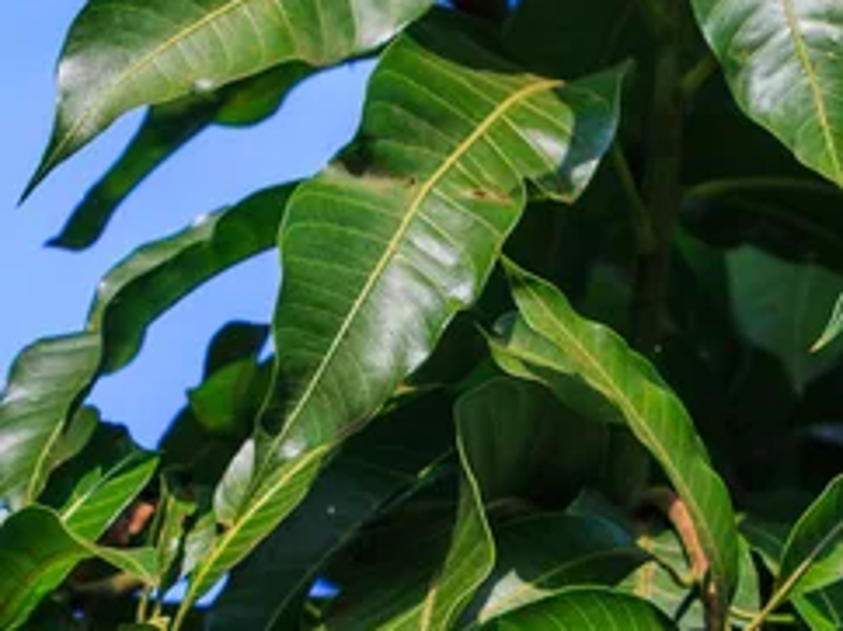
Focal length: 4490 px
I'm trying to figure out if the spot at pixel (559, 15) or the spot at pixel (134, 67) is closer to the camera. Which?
spot at pixel (134, 67)
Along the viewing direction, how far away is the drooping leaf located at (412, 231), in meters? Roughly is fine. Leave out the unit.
1.08
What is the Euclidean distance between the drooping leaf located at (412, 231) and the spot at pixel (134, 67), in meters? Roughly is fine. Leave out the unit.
0.08
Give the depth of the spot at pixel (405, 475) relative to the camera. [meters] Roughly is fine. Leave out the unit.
1.17
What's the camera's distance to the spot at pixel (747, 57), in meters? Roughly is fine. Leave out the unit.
1.09
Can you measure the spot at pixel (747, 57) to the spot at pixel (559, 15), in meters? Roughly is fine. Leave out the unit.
0.24
